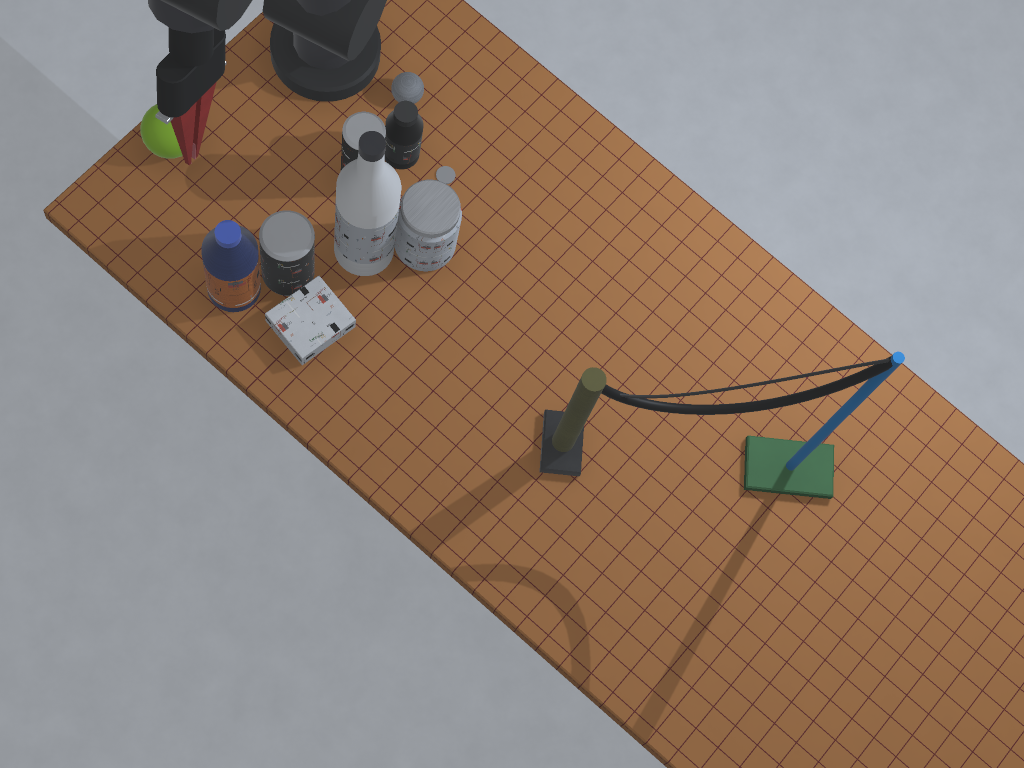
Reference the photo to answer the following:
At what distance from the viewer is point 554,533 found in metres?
2.079

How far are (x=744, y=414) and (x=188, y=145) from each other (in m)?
0.771

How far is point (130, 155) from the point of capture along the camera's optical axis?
217.2cm

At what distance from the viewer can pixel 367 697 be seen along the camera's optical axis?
8.909ft

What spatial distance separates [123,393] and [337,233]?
88.3 centimetres

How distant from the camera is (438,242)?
207.7cm

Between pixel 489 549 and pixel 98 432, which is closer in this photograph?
pixel 489 549

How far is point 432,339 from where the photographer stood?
2.140m

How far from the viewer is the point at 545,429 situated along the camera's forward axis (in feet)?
6.901

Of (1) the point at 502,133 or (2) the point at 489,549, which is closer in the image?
(2) the point at 489,549

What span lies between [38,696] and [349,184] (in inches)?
45.05

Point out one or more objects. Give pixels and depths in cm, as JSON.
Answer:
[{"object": "ball", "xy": [407, 87], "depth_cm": 220.0}, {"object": "bottle", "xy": [403, 136], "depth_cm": 212.6}]

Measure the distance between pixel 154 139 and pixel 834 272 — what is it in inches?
54.26

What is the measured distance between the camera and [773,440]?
213.3 cm

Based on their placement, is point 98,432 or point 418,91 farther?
point 98,432

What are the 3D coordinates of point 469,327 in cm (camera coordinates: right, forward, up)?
(-5.4, 215.0, 7.1)

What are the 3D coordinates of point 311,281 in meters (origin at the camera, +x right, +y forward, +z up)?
(-0.249, 2.116, 0.127)

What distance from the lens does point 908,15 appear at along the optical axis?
10.592 ft
